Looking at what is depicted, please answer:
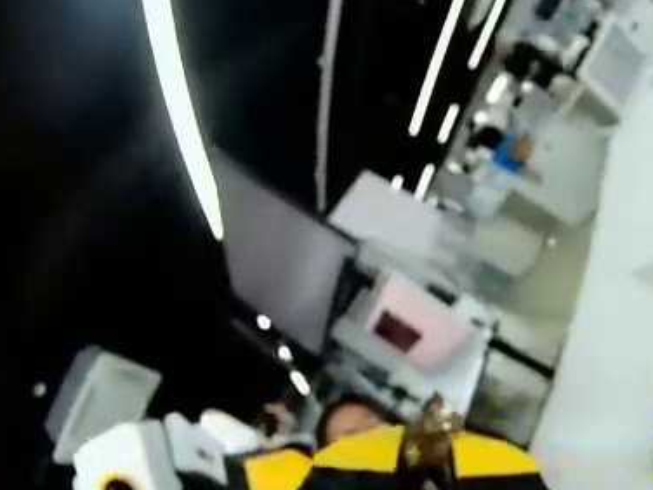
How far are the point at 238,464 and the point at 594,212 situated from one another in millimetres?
3092

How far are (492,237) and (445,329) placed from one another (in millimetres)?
3070

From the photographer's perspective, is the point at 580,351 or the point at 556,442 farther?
the point at 580,351

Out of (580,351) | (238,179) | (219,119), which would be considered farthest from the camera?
(219,119)

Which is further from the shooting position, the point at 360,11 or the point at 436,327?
the point at 360,11

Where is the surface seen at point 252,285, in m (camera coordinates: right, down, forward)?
(-0.217, 0.115, 1.057)

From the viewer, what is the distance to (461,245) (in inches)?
160.93

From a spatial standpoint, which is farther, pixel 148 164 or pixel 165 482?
pixel 148 164

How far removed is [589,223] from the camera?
2.378m

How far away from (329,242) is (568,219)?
272.1 cm

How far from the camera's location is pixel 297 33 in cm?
270.4

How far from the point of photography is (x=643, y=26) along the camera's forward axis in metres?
1.199

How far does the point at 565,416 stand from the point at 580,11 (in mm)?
4499

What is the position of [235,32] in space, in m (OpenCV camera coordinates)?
(-0.720, -1.460, 2.228)

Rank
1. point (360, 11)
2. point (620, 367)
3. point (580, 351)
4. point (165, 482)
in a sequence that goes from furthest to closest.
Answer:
1. point (360, 11)
2. point (580, 351)
3. point (620, 367)
4. point (165, 482)

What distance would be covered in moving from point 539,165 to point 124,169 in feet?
9.503

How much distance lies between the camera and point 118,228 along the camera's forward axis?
2.257 meters

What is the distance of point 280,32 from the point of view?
8.393 ft

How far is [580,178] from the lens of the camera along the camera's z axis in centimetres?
221.6

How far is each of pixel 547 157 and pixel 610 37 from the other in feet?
4.099

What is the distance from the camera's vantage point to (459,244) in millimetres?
4100

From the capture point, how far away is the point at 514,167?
2.626m

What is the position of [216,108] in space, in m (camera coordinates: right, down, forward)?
(-0.864, -0.998, 2.547)
